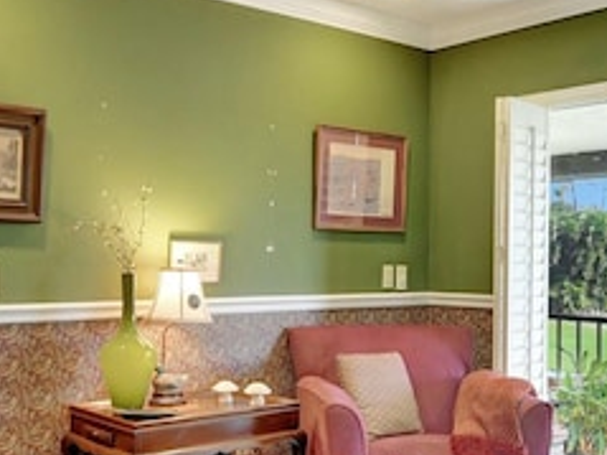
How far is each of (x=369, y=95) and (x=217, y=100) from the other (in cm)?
102

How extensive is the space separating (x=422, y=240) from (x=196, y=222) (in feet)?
5.12

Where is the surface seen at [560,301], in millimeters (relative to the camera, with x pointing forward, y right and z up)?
(7431, 2073, -616)

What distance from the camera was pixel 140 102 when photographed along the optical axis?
3.60 metres

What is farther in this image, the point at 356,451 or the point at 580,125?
the point at 580,125

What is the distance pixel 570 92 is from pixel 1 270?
2811 millimetres

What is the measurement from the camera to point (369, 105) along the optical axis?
4.59m

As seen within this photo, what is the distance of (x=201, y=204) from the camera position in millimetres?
3811

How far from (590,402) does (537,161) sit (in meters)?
1.29

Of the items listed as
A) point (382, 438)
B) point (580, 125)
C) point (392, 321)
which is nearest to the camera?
point (382, 438)

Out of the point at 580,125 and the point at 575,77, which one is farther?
the point at 580,125

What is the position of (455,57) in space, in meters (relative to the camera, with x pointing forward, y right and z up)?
(4.85, 0.80, 0.91)

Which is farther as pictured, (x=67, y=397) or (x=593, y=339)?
(x=593, y=339)

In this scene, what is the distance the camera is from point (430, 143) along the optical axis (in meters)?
4.92

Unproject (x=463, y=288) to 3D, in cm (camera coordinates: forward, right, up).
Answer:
(469, 82, -33)

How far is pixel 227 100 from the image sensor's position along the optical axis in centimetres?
392

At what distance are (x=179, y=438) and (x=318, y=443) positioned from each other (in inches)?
22.6

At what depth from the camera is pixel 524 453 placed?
3.52m

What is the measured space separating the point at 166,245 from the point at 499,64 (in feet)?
6.78

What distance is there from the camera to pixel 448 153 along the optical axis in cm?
484

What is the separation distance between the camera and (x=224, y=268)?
3.90 metres

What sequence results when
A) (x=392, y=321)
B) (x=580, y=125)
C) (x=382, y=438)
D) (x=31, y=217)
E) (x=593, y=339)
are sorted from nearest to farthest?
1. (x=31, y=217)
2. (x=382, y=438)
3. (x=392, y=321)
4. (x=580, y=125)
5. (x=593, y=339)

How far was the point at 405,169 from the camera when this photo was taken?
4.73 metres
